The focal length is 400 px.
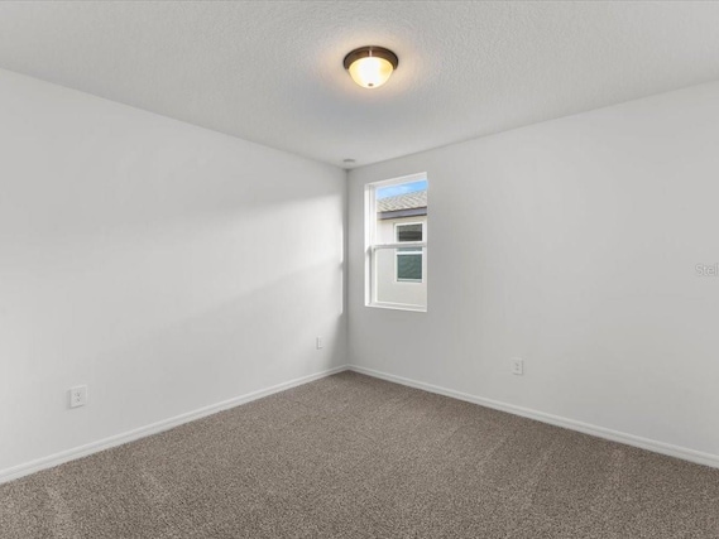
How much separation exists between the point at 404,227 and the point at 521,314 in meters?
1.93

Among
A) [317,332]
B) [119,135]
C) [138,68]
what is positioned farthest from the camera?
[317,332]

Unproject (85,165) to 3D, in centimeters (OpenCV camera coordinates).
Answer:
(-175, -66, 256)

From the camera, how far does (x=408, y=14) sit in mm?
1843

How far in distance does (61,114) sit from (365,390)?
10.3 feet

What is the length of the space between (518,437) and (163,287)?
2.77 metres

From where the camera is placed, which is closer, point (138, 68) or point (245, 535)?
point (245, 535)

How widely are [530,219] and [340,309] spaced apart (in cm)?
217

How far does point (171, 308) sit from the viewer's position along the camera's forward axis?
3004 millimetres

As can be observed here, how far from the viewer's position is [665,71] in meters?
2.33

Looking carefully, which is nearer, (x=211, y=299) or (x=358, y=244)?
(x=211, y=299)

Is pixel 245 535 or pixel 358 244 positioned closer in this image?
pixel 245 535

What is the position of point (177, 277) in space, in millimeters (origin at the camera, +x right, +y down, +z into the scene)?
(-1380, 57, 3041)

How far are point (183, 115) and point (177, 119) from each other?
10 centimetres

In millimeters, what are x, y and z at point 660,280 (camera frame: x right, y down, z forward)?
(1939, 73, 2624)

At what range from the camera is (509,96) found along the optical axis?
2.66m

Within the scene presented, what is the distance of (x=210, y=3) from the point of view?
178 cm

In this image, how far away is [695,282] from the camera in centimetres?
251

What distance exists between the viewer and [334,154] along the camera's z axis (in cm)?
393

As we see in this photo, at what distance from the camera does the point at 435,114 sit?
294cm

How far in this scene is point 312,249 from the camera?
412 centimetres

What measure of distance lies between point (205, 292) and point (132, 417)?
1.01 metres

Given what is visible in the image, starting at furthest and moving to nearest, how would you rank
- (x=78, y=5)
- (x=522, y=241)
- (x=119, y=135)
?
1. (x=522, y=241)
2. (x=119, y=135)
3. (x=78, y=5)
